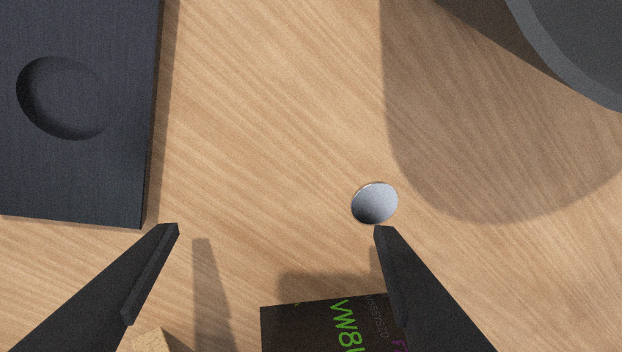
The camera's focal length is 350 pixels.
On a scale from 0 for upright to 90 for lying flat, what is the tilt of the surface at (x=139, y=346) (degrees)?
0

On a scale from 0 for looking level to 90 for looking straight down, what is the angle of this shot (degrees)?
61

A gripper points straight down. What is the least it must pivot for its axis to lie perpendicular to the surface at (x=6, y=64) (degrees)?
0

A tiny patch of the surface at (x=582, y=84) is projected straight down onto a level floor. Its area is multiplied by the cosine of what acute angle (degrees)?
0

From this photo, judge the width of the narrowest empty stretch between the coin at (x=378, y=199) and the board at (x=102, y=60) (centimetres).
8.4

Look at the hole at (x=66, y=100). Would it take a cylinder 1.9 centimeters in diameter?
Yep

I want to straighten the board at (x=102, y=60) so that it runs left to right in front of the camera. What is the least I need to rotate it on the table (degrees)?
75

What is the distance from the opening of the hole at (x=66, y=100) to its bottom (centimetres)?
0.5

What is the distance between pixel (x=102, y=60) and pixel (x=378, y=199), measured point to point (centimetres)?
11.7

